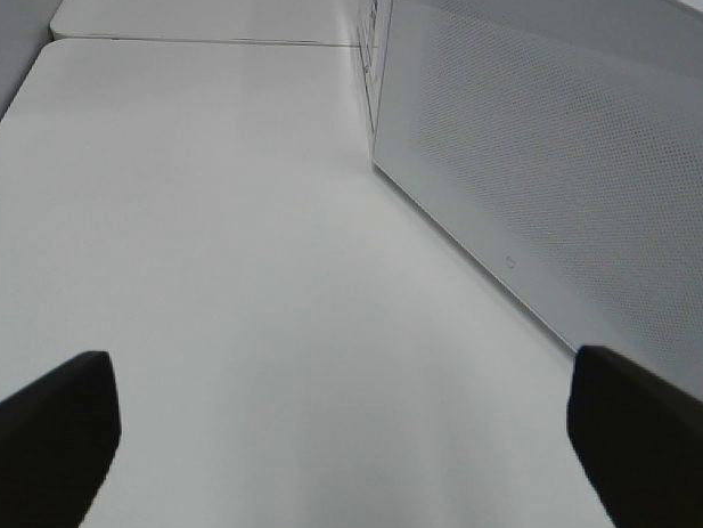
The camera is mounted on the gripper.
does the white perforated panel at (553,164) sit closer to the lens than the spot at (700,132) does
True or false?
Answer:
False
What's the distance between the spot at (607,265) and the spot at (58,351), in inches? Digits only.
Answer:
14.1
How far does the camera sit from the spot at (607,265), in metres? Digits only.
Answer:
0.344
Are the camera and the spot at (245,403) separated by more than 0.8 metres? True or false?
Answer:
False
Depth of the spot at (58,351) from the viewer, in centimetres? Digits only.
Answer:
37.9
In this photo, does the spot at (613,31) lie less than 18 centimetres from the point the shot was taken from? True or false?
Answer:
False
